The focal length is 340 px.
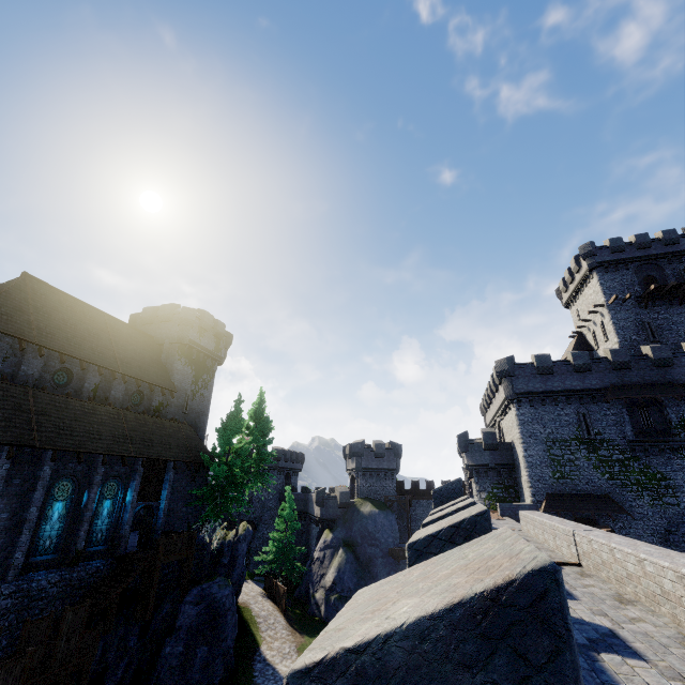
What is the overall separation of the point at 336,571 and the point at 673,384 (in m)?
35.3

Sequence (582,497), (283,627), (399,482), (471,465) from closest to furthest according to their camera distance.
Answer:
(582,497) < (283,627) < (471,465) < (399,482)

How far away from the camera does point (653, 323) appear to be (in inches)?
1409

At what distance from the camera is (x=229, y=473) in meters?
26.5

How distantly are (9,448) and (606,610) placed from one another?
23294mm

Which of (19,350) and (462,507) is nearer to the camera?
(462,507)

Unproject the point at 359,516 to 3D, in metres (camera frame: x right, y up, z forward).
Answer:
(1.94, -20.34, 40.06)

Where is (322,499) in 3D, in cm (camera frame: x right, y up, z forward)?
(-250, -1980, 4325)

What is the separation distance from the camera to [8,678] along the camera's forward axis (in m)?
10.4

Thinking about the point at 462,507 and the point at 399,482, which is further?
the point at 399,482

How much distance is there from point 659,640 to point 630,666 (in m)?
1.49

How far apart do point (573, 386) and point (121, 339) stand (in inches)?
1548

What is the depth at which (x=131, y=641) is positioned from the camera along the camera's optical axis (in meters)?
19.8

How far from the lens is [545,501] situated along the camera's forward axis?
2794 centimetres

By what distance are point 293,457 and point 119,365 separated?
3971 centimetres

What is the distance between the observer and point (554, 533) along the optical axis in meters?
13.4

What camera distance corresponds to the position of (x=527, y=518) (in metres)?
18.2

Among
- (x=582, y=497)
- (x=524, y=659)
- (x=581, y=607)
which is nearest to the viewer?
(x=524, y=659)

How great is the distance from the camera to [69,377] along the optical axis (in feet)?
74.8

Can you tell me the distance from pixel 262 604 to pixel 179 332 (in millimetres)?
27251

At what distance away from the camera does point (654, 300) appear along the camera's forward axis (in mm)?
36469

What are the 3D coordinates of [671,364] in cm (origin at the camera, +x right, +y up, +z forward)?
(2773, -185, 2886)

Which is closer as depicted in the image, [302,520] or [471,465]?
[471,465]
